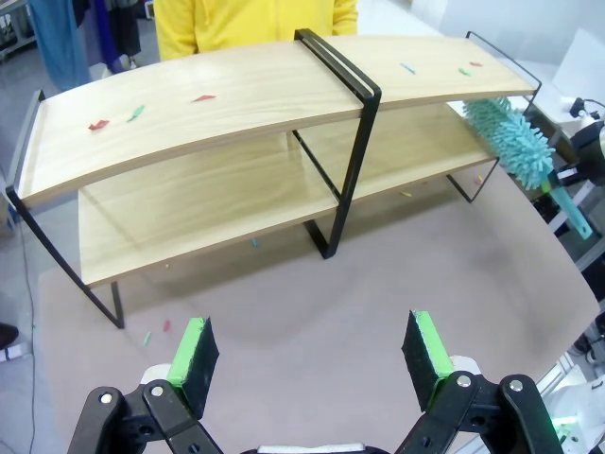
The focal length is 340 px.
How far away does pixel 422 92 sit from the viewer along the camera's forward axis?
16.19 inches

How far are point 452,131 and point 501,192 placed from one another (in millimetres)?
279

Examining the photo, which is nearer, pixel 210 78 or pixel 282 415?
pixel 210 78

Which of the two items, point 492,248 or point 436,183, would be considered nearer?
point 492,248

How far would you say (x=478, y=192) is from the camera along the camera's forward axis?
31.46 inches

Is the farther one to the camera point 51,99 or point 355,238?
point 355,238

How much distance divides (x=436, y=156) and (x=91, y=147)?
22.49 inches

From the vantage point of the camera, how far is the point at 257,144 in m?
0.592

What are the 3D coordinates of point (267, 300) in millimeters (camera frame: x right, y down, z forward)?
(-62, 120, 595)

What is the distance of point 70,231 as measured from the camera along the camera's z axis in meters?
1.548

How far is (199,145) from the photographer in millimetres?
324

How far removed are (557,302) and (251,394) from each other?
0.697 meters

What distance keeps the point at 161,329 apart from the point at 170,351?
1.71 inches

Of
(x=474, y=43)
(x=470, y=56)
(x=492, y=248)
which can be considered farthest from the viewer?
(x=492, y=248)

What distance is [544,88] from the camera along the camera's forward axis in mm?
1478

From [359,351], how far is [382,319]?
75 millimetres

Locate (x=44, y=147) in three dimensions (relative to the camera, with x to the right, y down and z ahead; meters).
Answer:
(-0.291, -0.096, 0.303)

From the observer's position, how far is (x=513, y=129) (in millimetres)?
541

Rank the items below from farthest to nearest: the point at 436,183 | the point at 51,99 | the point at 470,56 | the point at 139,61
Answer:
the point at 139,61
the point at 436,183
the point at 470,56
the point at 51,99

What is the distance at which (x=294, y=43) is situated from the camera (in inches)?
18.21

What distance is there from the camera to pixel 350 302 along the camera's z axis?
606 mm

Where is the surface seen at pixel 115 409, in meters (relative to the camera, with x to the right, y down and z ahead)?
(-0.052, 0.049, 0.077)

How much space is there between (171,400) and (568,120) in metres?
1.972
